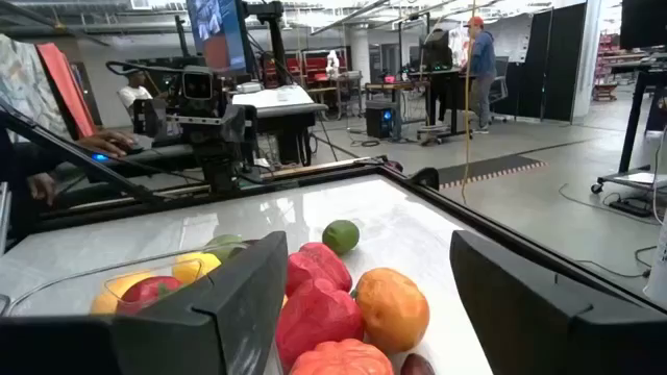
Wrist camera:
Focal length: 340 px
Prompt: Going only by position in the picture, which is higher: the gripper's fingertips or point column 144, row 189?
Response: Point column 144, row 189

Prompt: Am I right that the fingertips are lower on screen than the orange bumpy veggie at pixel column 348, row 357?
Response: No

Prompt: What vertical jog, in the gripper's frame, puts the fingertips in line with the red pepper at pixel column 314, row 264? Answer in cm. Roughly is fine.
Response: Down by 14 cm

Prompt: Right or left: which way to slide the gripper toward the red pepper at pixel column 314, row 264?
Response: Left

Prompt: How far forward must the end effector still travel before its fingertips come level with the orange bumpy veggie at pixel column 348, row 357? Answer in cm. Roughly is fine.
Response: Approx. 8 cm

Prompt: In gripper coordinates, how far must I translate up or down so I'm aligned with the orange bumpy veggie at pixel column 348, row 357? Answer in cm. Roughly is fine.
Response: Down by 13 cm

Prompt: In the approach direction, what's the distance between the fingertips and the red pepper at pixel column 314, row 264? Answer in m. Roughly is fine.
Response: Approx. 0.21 m

